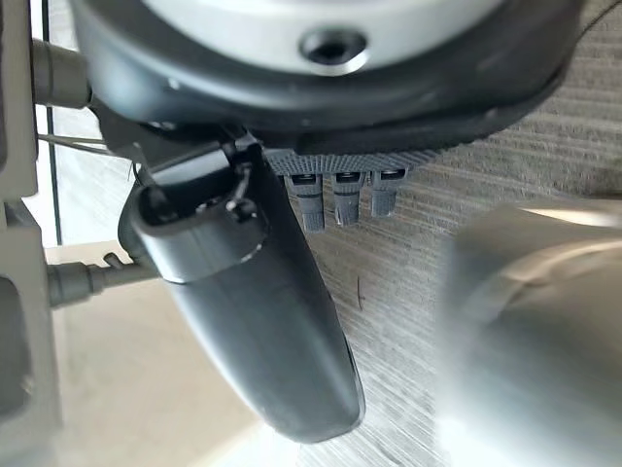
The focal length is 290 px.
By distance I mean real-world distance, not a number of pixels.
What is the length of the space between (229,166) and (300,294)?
0.039 m

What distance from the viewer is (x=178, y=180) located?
6.5 cm

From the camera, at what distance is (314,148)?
0.065 m

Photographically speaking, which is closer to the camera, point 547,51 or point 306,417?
point 547,51

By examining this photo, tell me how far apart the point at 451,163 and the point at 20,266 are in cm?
70.2

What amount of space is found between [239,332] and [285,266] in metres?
0.022

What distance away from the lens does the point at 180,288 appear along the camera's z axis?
0.072 metres

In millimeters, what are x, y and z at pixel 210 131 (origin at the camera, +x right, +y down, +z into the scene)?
(-21, -23, 61)

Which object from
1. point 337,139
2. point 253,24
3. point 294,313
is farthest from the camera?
point 294,313

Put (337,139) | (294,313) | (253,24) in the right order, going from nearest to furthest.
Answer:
(253,24)
(337,139)
(294,313)

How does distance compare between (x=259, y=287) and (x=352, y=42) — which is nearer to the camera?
(x=352, y=42)

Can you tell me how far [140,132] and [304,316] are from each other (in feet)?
0.198

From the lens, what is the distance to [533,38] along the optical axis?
46 millimetres

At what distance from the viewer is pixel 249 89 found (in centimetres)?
4.7

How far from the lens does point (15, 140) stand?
0.935 ft

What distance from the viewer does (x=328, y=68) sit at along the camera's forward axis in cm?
4.6

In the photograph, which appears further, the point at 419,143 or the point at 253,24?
the point at 419,143

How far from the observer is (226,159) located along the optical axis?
2.49 inches

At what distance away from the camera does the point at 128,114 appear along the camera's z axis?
56mm

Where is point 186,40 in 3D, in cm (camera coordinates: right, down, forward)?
(-1.8, -3.0, 4.3)

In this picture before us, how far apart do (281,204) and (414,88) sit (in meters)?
0.041

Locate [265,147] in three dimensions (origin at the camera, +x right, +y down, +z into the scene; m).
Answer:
(-0.010, -0.022, 0.066)
